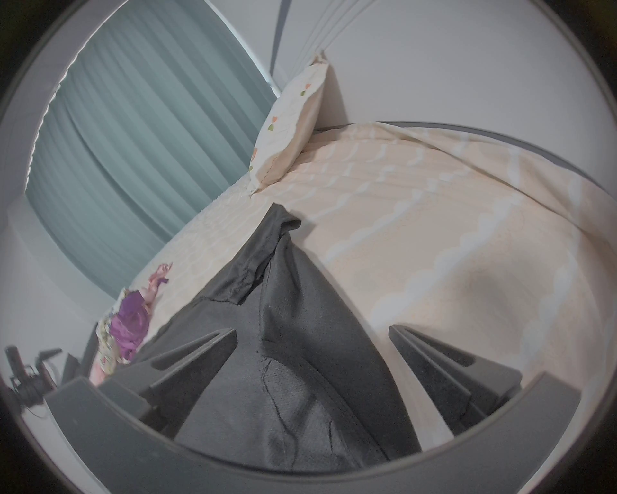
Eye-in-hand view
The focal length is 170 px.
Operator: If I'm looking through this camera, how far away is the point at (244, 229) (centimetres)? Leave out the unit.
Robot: 31.6
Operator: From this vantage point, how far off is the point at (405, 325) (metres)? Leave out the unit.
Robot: 0.089
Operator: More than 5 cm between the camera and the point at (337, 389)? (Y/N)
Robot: Y
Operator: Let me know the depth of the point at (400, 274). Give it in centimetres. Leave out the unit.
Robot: 11.4
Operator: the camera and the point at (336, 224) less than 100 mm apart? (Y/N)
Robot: N
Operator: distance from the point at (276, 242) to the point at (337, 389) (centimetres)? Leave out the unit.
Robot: 15.0
